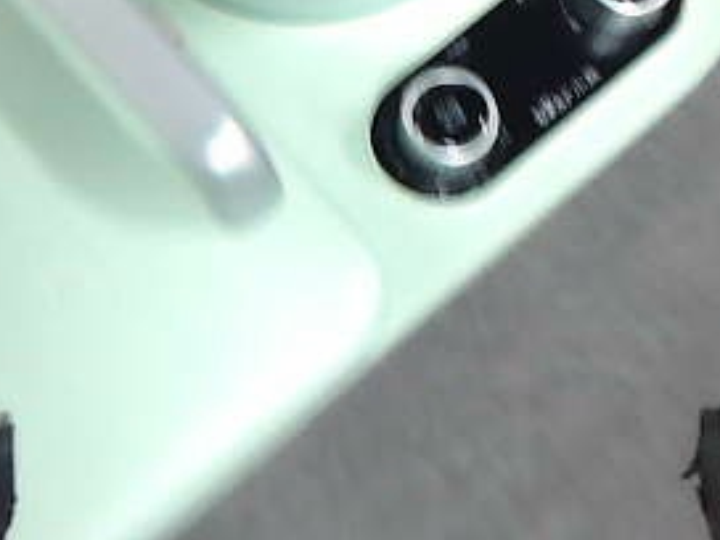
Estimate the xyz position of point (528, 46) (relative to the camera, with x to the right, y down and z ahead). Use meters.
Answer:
(0.060, -0.080, 0.425)

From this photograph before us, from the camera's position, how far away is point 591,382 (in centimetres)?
46.0

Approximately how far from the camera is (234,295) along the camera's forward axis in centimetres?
36.9

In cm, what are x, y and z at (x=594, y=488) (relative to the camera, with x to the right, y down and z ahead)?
(8.6, 8.0, 45.2)

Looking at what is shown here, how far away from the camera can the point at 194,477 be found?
0.36 m

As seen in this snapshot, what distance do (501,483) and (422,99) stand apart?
147 mm

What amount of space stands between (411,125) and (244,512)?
154 millimetres

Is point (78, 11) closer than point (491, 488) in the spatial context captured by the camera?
Yes

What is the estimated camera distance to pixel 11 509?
0.419 feet

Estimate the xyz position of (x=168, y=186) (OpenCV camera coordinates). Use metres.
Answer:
(-0.060, -0.026, 0.374)

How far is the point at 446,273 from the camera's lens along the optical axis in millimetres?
408

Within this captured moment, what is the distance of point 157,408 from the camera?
1.187ft

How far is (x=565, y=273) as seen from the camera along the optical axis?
0.47 m

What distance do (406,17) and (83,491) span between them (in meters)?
0.20

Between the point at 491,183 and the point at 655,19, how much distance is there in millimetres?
86

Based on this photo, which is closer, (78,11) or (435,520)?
(78,11)

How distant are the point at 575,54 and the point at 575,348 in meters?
0.11

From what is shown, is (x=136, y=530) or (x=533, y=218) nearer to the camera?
(x=136, y=530)

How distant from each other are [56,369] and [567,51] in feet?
0.68

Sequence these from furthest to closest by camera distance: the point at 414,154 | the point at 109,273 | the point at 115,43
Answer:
1. the point at 414,154
2. the point at 109,273
3. the point at 115,43

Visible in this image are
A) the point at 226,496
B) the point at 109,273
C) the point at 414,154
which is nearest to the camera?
the point at 109,273

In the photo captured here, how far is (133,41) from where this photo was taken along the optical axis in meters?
0.35

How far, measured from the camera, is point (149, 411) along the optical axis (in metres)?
0.36
